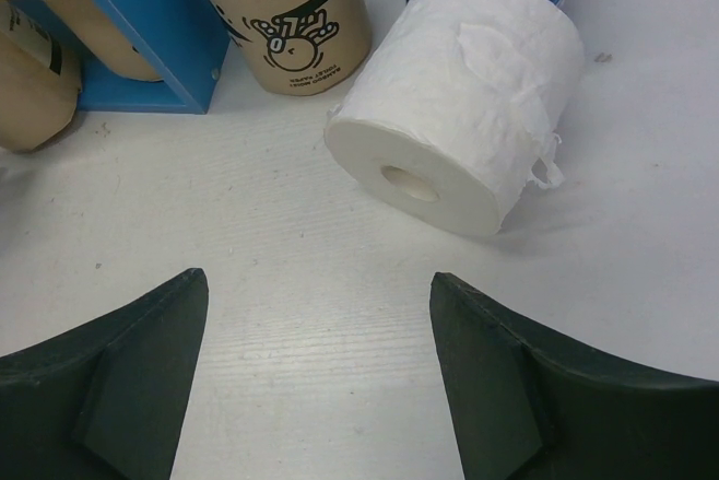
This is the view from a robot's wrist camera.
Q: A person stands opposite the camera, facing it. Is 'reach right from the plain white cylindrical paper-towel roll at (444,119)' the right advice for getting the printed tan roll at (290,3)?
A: yes
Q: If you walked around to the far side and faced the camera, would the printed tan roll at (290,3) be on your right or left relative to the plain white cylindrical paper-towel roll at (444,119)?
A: right
